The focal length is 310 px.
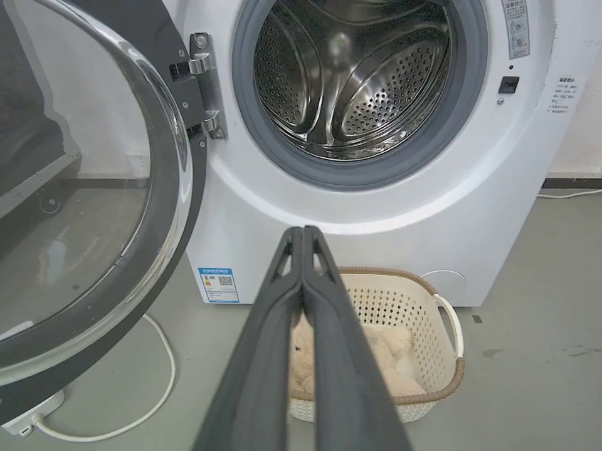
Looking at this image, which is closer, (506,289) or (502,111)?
(502,111)

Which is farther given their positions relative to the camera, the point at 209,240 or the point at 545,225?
the point at 545,225

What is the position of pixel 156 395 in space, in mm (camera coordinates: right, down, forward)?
(-264, 312, 566)

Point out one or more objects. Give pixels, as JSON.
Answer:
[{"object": "looping cable", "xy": [174, 369]}]

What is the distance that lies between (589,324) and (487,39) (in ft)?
2.165

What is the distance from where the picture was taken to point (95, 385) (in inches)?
23.10

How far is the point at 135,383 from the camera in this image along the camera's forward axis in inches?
23.14

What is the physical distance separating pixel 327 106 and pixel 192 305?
589mm

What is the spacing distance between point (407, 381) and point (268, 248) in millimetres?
317

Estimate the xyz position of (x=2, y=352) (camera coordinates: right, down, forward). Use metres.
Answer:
(-0.228, 0.098, 0.231)

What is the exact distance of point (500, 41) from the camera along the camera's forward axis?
36.1 centimetres

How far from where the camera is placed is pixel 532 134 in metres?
0.410

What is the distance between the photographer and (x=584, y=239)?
837 millimetres

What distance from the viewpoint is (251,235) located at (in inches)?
21.82

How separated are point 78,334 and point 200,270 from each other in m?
0.359

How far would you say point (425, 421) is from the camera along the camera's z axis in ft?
1.676

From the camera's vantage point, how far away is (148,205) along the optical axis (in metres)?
0.364

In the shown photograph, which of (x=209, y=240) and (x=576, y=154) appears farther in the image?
(x=576, y=154)
